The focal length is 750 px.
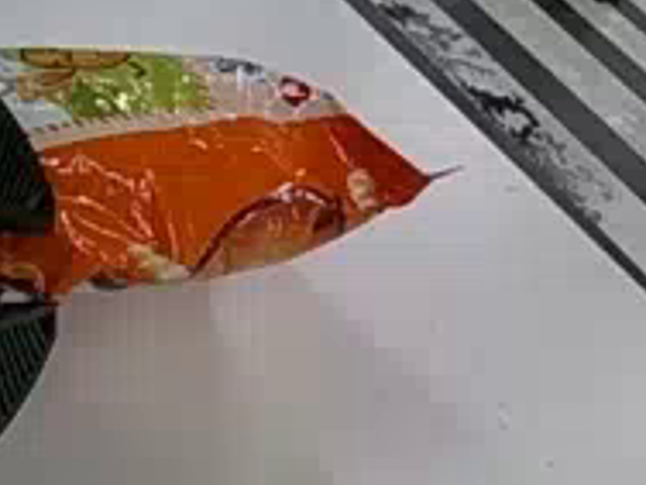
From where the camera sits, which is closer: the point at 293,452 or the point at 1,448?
the point at 1,448

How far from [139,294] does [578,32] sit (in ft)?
12.185

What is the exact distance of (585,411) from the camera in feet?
1.357

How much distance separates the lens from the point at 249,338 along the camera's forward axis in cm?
33.5

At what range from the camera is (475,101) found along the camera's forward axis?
8.364 feet

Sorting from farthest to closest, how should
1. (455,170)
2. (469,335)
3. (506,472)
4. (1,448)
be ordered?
(455,170) > (469,335) > (506,472) > (1,448)

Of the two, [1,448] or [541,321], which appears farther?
[541,321]

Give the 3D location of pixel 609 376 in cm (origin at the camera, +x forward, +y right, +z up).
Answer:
(44.7, 16.9, -8.0)

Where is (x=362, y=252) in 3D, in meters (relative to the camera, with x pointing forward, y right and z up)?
(0.414, 0.021, -0.006)

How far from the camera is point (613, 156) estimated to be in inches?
110.28

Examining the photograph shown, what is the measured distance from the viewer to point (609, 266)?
53.8cm

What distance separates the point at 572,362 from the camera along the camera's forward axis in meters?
0.438

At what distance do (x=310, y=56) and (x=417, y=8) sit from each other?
247.0 centimetres

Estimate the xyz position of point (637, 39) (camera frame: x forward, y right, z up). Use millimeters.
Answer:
(4083, 1676, 1084)

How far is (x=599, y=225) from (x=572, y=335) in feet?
6.676

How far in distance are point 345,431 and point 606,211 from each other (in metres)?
2.318

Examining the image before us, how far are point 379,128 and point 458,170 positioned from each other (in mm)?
63

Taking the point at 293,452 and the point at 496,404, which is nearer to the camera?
the point at 293,452

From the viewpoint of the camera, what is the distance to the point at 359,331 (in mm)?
370

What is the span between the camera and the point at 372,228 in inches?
17.07

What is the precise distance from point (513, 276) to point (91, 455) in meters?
0.295

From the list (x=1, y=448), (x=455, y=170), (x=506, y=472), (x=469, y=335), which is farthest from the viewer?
(x=455, y=170)

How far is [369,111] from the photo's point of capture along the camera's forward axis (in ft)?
1.702
